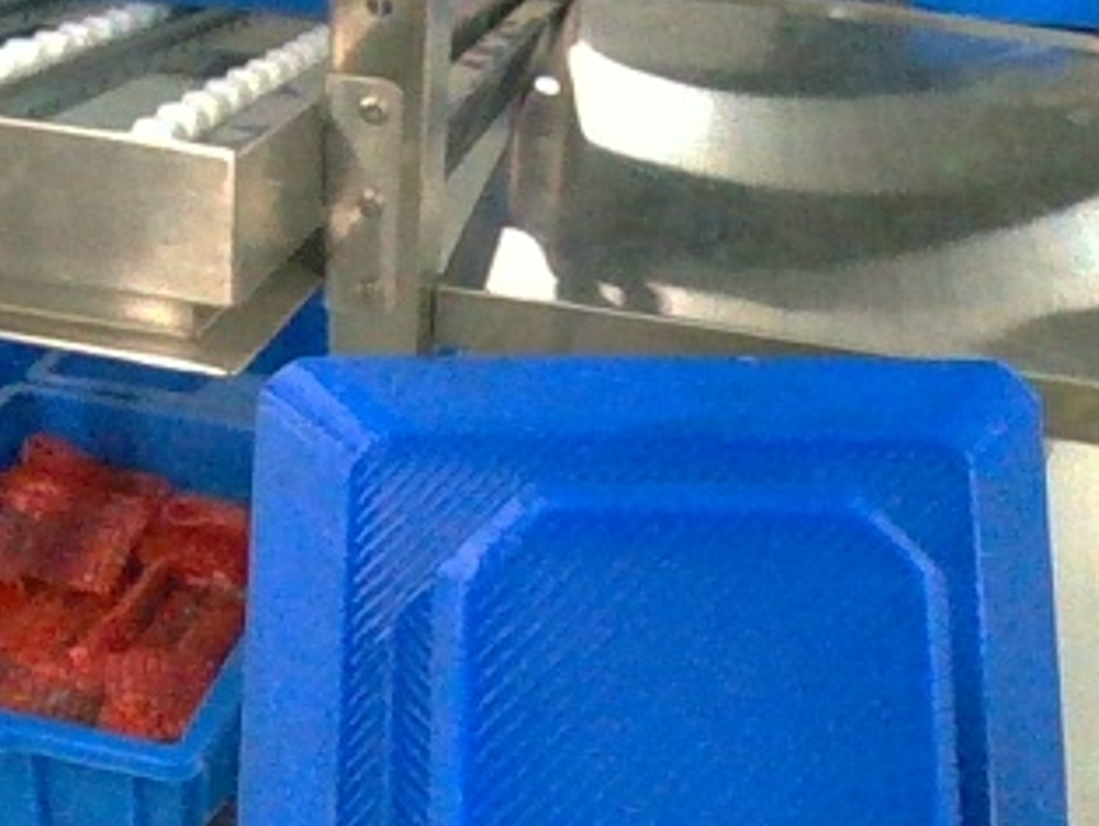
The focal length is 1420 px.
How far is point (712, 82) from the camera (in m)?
1.104
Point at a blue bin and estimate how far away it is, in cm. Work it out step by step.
Location: (652, 820)
Edges: (243, 778), (1062, 778)
Span in the image = 1062 - 243 = 819 px
Actual span ≈ 4.3 cm
Distance from the camera = focal length · actual span / span in the image = 1420 · 4.3 / 819 = 7.5 cm
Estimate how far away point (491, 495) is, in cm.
7.5
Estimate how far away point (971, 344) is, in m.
0.772
